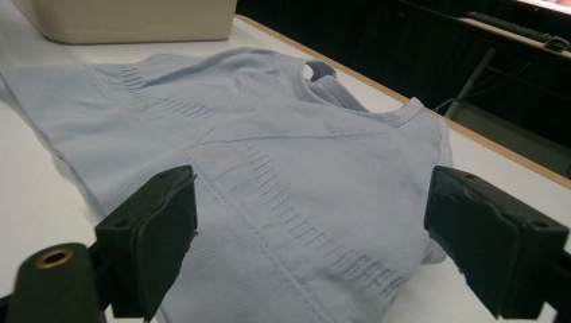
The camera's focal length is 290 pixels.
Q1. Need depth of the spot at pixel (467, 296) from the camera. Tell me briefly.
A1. 7.2 inches from the camera.

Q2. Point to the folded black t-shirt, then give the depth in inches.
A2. I can't find the folded black t-shirt in this picture.

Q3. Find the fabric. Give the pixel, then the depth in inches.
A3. (283, 182), 7.2 inches

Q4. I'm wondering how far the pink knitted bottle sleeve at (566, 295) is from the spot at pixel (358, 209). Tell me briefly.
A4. I can't see the pink knitted bottle sleeve here.

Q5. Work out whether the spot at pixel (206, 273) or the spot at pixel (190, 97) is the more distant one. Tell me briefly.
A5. That's the spot at pixel (190, 97).

